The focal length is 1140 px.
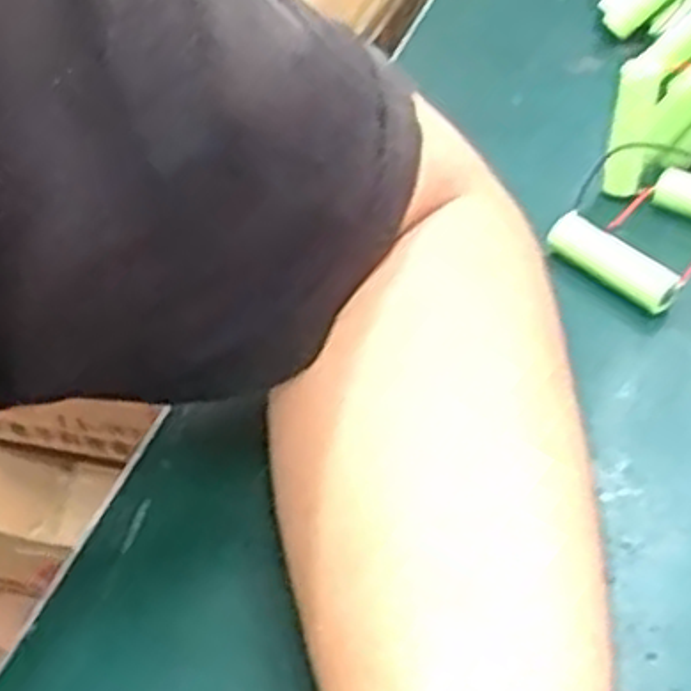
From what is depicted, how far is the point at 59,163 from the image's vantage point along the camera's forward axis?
9.34 inches

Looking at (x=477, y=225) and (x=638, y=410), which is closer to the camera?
(x=477, y=225)

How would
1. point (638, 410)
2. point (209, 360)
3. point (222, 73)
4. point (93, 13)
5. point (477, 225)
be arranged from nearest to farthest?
point (93, 13), point (222, 73), point (209, 360), point (477, 225), point (638, 410)

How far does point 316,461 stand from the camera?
28.4cm

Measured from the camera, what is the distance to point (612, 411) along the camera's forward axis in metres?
0.366

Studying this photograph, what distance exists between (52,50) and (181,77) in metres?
0.030

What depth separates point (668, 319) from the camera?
1.322ft

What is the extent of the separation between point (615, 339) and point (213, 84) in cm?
19.3

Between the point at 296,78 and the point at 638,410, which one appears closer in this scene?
the point at 296,78

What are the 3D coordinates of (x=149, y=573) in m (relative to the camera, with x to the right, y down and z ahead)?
(-0.057, 0.066, 0.328)

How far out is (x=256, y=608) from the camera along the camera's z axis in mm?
302

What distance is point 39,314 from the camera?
0.262 meters

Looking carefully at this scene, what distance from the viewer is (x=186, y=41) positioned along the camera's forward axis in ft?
0.808

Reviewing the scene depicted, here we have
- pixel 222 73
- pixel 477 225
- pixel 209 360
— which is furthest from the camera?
pixel 477 225

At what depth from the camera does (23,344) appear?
269 millimetres

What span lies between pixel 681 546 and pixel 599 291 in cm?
11.0

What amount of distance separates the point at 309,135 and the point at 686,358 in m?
0.175

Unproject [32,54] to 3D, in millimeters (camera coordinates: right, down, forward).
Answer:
(-61, -56, 225)

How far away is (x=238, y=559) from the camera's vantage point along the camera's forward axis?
0.314m

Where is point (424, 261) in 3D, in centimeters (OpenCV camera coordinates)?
(2.1, -2.3, 31.0)

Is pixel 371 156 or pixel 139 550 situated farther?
pixel 139 550

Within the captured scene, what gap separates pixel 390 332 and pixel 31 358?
0.090m
